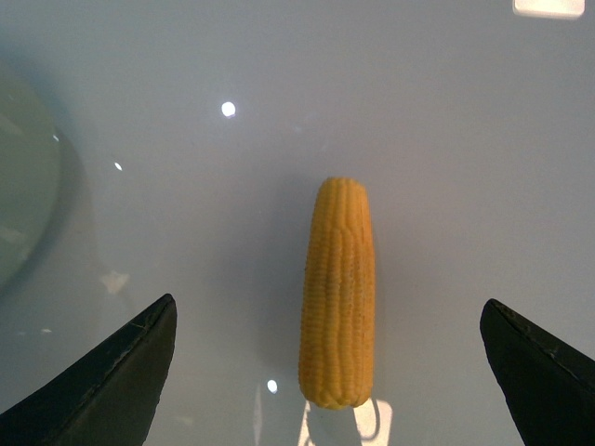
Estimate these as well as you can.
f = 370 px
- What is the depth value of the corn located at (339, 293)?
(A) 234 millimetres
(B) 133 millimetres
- A
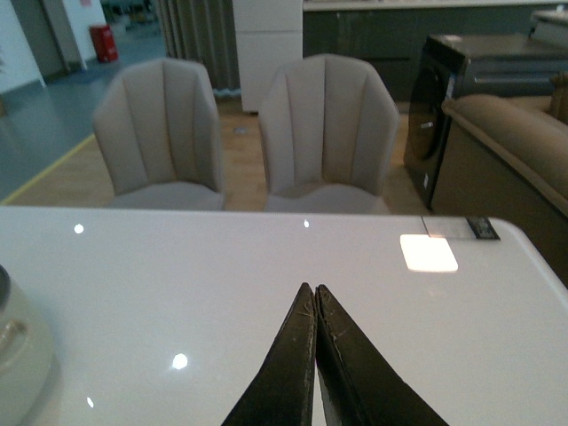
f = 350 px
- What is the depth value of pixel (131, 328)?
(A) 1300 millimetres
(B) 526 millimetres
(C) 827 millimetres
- B
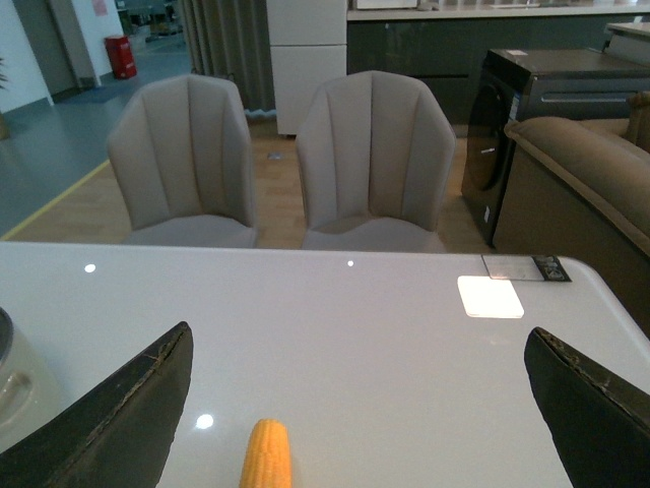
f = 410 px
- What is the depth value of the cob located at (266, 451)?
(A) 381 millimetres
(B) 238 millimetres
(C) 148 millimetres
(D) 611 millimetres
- A
